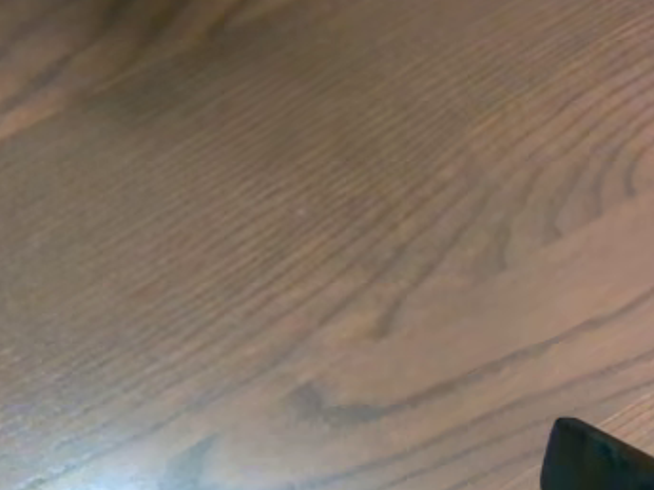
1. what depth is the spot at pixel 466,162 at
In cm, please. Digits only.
34.8
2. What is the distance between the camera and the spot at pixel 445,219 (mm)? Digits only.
342
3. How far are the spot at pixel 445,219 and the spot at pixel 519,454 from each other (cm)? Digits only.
13.0
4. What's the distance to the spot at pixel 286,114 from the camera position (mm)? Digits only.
323
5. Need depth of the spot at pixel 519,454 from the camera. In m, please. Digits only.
0.343
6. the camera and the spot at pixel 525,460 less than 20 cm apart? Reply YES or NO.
NO.
